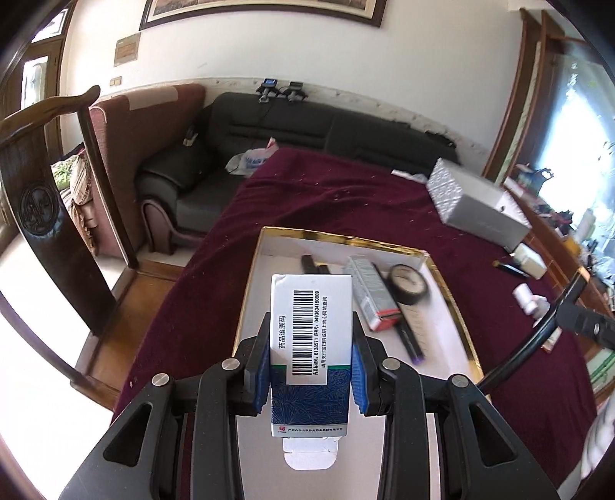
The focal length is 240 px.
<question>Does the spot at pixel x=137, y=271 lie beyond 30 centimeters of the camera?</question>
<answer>Yep</answer>
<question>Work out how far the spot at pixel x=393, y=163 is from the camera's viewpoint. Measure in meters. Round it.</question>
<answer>1.37 meters</answer>
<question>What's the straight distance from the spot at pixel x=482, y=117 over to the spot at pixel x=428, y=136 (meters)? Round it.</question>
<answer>0.60 meters</answer>
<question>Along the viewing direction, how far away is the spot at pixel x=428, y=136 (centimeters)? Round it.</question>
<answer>137 centimeters</answer>
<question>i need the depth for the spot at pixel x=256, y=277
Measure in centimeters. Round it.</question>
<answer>25 centimeters</answer>
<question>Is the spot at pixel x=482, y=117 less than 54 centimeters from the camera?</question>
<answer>Nope</answer>
